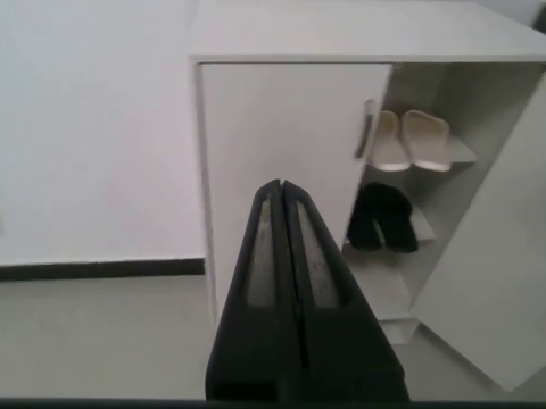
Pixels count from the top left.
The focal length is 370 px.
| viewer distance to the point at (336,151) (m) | 0.62 |
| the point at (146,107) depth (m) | 0.84 |
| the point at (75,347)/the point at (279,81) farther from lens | point at (75,347) |
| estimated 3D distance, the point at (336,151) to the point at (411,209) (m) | 0.42 |
